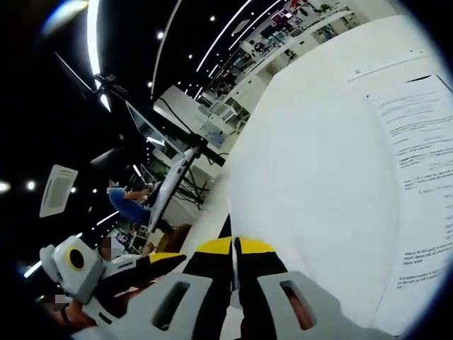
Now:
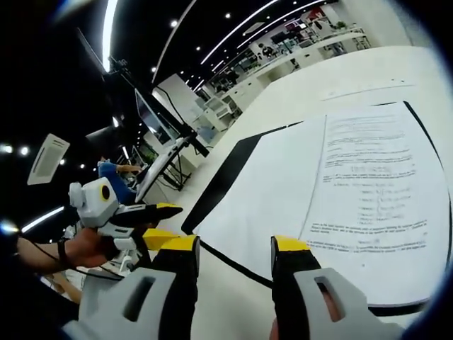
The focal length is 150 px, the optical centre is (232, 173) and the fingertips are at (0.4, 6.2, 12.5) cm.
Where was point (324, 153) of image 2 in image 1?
[391, 146]
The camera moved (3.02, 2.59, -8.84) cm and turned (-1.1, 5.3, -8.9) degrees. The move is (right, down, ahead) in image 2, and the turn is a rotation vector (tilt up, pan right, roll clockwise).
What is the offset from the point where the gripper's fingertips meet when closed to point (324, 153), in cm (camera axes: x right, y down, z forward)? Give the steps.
In image 1: (391, 146)
Lens distortion: too large to triangulate
Estimated depth ≈ 19.2 cm
Right of the camera ≈ 13.8 cm
Down from the camera ≈ -3.0 cm
Offset = (right, down, depth) - fingertips = (13.8, -3.0, 19.2) - (0.4, 6.2, 12.5) = (13.4, -9.2, 6.7) cm
Between the fingers? no
